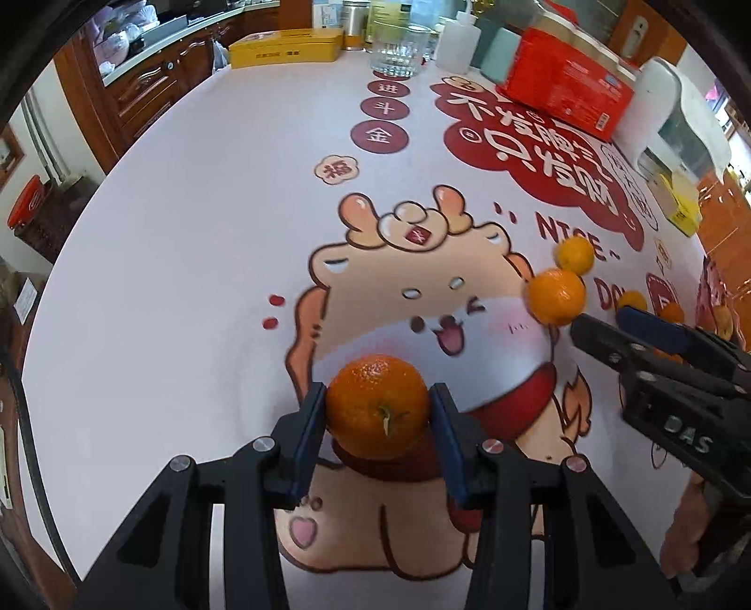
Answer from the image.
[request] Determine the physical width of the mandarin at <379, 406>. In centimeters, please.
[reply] roughly 3.8cm
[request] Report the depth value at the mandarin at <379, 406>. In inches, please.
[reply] It's about 3.8in away.
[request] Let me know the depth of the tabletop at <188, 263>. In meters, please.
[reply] About 0.161m from the camera.
